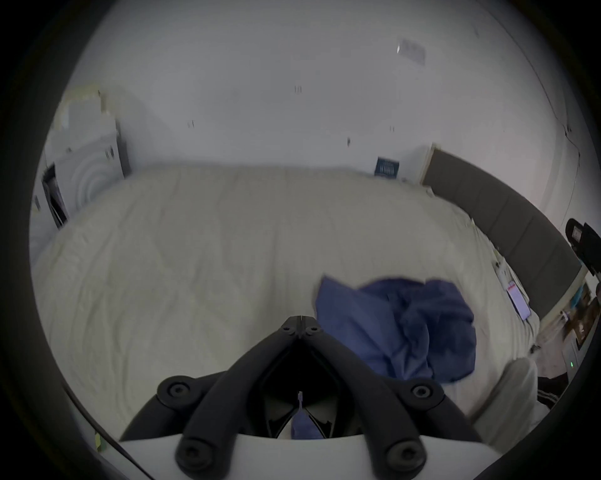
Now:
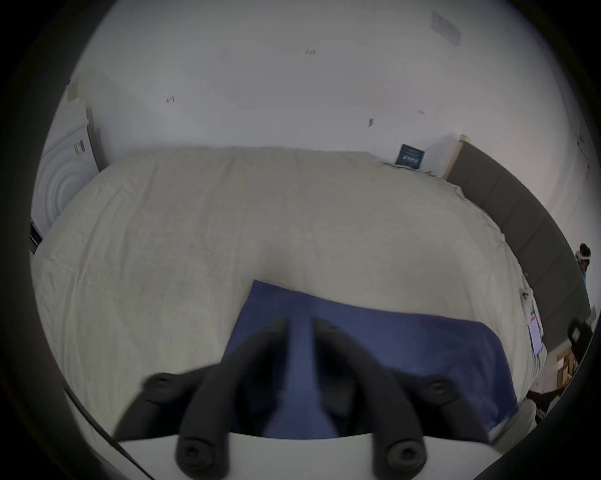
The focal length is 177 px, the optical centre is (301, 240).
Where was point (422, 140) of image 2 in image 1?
[396, 152]
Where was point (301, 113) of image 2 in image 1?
[292, 137]
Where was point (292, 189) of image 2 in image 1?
[280, 187]
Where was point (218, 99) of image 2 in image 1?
[228, 125]
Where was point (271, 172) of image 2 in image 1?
[266, 178]
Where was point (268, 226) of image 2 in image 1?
[260, 203]
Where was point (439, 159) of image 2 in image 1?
[414, 167]
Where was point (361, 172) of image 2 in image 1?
[336, 178]
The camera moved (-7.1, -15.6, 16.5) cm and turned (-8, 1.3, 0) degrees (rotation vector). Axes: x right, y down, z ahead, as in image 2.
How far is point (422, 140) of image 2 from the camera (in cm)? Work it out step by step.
Match in image 1: (396, 152)
Lens distortion: too large to triangulate
Depth ≈ 74.8 cm
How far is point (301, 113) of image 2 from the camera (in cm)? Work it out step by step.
Match in image 1: (292, 137)
Lens distortion: too large to triangulate
Depth ≈ 66.8 cm
